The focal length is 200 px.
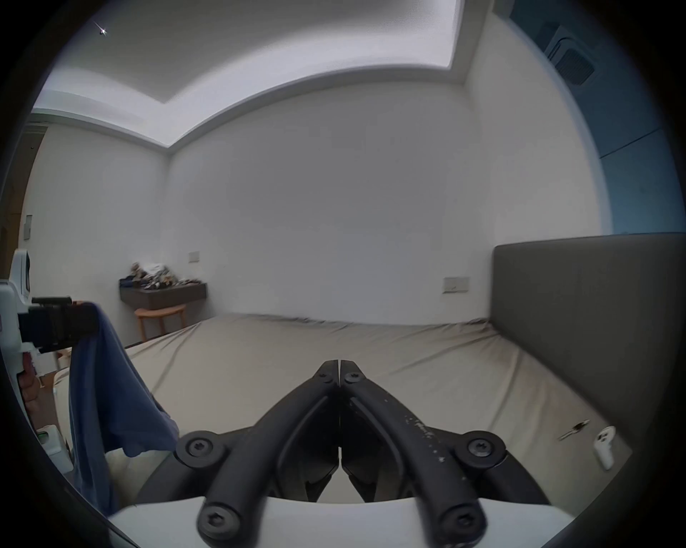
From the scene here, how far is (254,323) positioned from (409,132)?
1.707 metres

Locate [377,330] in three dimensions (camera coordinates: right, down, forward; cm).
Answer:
(19.9, 33.2, 115.2)

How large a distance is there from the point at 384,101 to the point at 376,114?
159mm

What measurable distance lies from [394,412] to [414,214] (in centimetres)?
126.7

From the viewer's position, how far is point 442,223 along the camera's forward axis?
45.08 inches

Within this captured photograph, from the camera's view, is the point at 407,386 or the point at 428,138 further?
the point at 428,138

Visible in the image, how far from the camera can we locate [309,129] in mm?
1270

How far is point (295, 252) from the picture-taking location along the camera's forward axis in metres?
1.362

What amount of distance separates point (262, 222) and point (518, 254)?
1.635 metres

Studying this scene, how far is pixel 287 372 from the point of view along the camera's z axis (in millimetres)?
703

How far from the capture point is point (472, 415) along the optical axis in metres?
0.394

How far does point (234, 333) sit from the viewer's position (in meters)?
1.089

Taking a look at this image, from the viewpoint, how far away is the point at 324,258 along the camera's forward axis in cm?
132.2

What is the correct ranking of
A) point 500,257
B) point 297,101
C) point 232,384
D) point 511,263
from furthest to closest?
point 297,101 → point 500,257 → point 511,263 → point 232,384

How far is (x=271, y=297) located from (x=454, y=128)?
1.831 m

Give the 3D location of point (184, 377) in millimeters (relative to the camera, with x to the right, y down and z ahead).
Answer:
(-618, 399, 559)

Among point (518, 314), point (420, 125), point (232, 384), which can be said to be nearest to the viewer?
point (232, 384)

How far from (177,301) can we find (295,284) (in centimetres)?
101.6

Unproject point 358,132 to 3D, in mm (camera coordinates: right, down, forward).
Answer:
(110, -1001, 1200)

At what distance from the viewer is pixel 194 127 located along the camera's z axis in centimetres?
136.7

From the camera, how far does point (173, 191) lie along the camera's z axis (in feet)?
5.441

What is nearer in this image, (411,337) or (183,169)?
(411,337)

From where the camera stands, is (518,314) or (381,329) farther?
(381,329)
